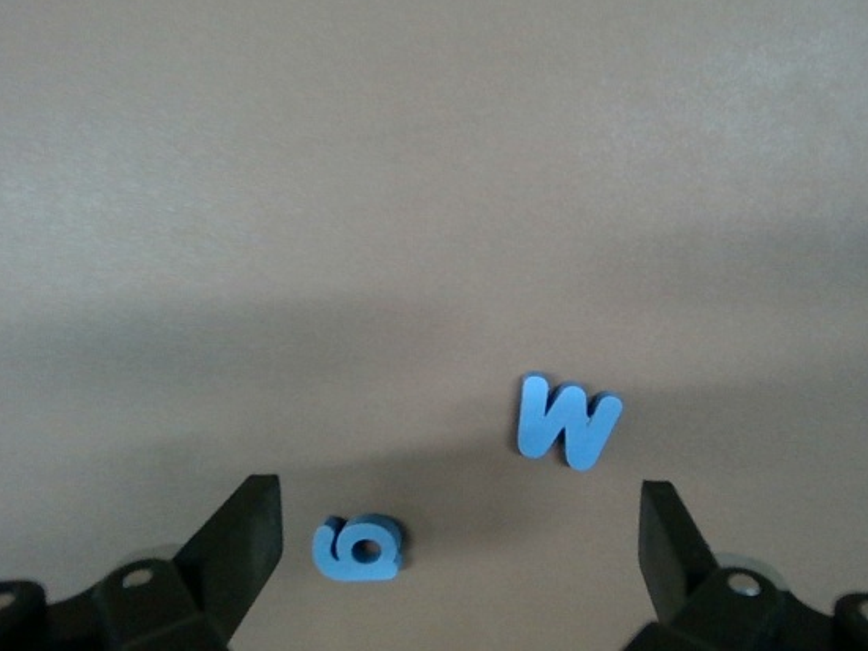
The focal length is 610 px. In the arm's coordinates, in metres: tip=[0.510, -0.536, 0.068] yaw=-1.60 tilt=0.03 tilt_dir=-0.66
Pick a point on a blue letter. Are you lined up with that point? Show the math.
Blue letter: pixel (586, 423)
Where the gripper would land: (469, 426)
Offset right in the image ≈ 0.045 m
Offset up in the image ≈ 0.002 m
Image right, in the arm's axes = (cos(yaw), sin(yaw)) = (cos(-1.60), sin(-1.60)) = (-0.029, -1.000)
Image up, in the arm's axes = (-sin(yaw), cos(yaw)) = (1.000, -0.029)
Move = offset right × image right + offset up × image up = 0.045 × (-0.029, -1.000) + 0.002 × (1.000, -0.029) = (0.001, -0.045) m
Goal = tip + move = (0.510, -0.536) + (0.001, -0.045) = (0.511, -0.581) m
Distance to move = √(0.001² + (-0.045)²) = 0.045 m
Lined up (within 0.02 m)? 0.045 ≥ 0.02, so no
